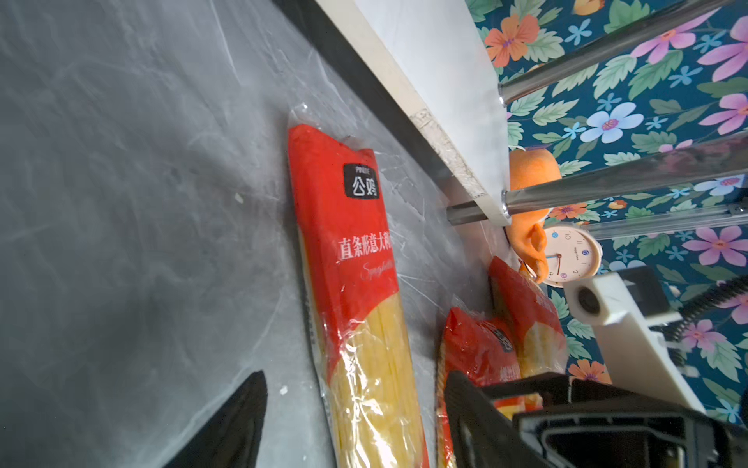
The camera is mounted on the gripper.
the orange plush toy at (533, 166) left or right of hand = right
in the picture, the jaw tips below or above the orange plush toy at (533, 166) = below
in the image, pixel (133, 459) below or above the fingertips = below
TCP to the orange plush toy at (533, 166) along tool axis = 13 inches
